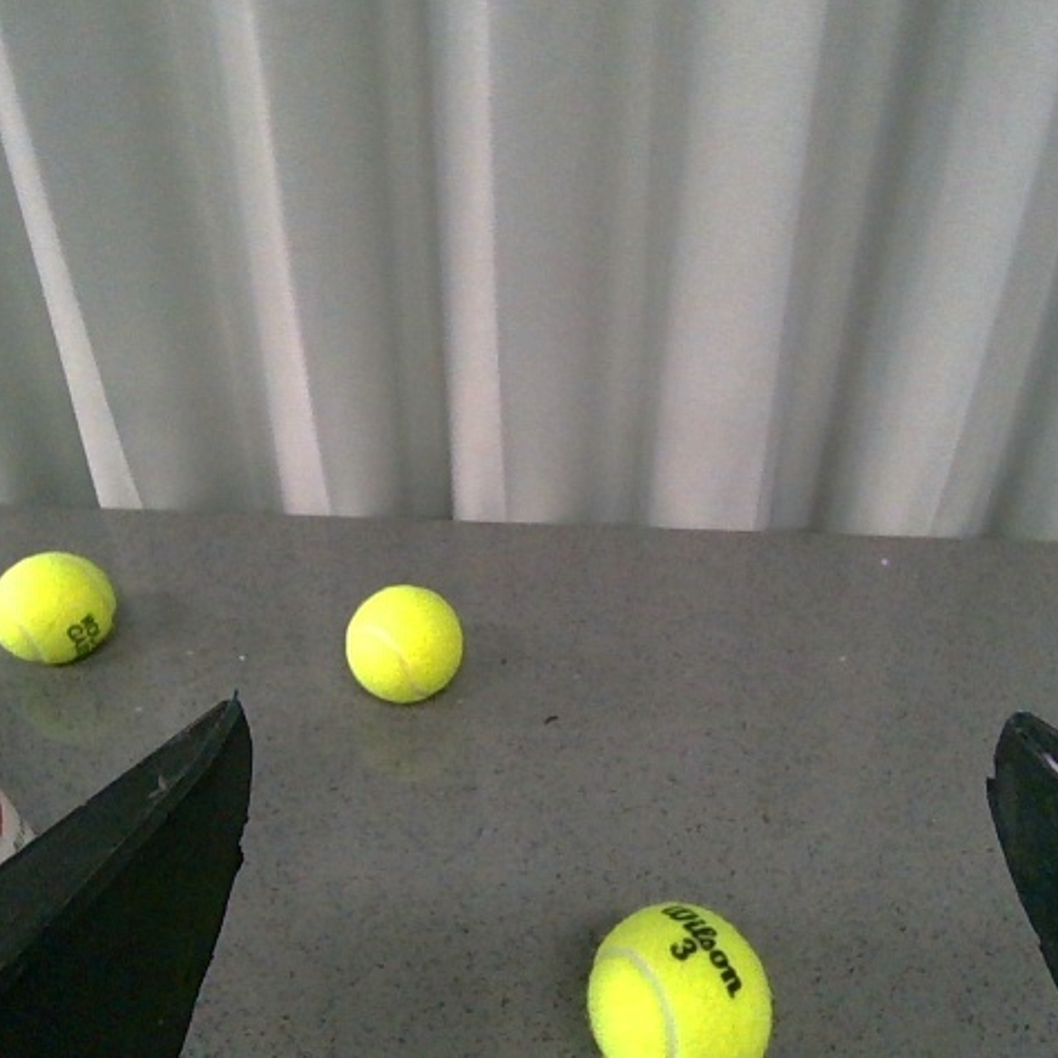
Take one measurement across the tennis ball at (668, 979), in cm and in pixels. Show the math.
Actual size: about 6.5 cm
Opposite edges: (590, 979), (766, 979)
Size in the image = 766 - 590 = 176 px
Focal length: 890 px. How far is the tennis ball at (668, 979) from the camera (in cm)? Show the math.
Depth = focal length * actual size / size in the image = 890 * 6.5 / 176 = 32.9 cm
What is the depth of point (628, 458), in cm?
73.9
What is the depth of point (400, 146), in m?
0.61
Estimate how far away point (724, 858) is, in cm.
43.5
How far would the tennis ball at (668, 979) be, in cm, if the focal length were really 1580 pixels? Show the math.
Depth = focal length * actual size / size in the image = 1580 * 6.5 / 176 = 58.4 cm
